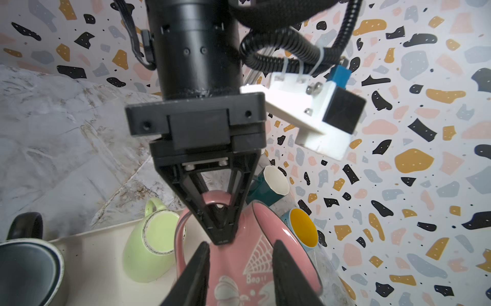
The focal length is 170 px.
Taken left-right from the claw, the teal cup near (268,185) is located 0.07 metres to the right.
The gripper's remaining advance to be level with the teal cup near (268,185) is 0.27 metres.
